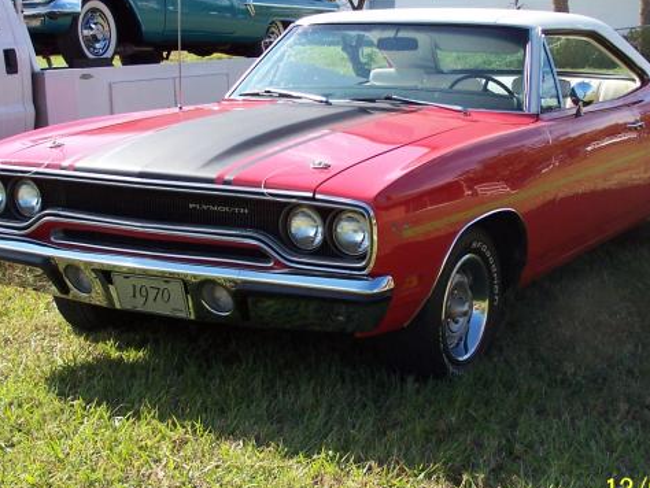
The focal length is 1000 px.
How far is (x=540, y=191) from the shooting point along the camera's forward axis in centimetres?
411

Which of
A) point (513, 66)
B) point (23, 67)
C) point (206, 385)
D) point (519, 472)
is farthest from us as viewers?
point (23, 67)

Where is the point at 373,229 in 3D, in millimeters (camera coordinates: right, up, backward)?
(155, 46, -3176)

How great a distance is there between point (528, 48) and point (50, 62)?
18.1ft

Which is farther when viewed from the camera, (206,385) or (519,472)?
(206,385)

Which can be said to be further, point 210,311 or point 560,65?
point 560,65

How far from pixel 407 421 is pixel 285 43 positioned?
7.77 ft

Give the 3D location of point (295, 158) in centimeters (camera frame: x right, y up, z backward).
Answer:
(-10, 29, -346)

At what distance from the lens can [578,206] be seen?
4.49 meters

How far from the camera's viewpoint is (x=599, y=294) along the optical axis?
5019 millimetres

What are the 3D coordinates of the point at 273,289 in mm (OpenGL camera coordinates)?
(-168, -150, -3292)

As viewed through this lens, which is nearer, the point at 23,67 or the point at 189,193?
the point at 189,193

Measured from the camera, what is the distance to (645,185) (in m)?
5.26

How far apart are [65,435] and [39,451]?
0.15m

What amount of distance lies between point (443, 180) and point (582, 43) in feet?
8.03

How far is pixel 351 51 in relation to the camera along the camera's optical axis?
4.88 m

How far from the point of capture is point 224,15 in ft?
31.1

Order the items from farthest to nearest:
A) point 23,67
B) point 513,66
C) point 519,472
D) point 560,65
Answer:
point 23,67
point 560,65
point 513,66
point 519,472

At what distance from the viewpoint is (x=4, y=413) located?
11.8 feet

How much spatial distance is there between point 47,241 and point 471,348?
1689 millimetres

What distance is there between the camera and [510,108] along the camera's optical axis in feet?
14.3

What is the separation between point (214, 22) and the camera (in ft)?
30.8

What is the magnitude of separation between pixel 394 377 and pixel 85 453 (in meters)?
1.19
